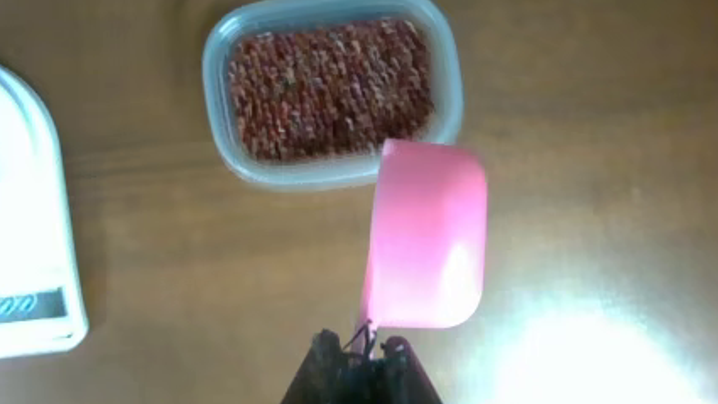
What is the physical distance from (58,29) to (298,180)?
22.5 cm

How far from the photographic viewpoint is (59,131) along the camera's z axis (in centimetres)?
41.3

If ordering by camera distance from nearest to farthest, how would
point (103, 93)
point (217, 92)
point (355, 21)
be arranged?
1. point (217, 92)
2. point (355, 21)
3. point (103, 93)

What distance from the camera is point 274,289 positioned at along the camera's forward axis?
17.02 inches

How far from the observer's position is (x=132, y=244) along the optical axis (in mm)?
424

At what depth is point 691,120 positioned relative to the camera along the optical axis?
16.90 inches

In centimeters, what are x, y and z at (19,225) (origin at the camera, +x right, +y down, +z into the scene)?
(-24.0, 1.6, 39.4)

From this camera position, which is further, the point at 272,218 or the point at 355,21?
the point at 272,218

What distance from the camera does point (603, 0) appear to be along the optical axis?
41.7 cm

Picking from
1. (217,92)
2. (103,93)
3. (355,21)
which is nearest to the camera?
(217,92)

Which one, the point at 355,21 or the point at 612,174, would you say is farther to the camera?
the point at 612,174

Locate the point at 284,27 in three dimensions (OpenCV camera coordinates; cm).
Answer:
(-4.9, -11.6, 35.8)

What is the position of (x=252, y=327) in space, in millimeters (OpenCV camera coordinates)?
(-82, 96, 435)

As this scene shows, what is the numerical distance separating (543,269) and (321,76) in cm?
23.1

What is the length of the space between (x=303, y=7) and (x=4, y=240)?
0.885ft

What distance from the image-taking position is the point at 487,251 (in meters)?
0.435

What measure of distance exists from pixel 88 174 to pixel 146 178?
0.140 ft

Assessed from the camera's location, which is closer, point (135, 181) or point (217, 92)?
point (217, 92)

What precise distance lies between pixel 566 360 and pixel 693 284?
0.121m

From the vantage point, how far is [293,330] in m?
0.436

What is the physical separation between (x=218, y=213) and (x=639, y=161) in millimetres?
334

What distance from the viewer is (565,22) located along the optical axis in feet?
1.369

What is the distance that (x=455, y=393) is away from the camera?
446mm
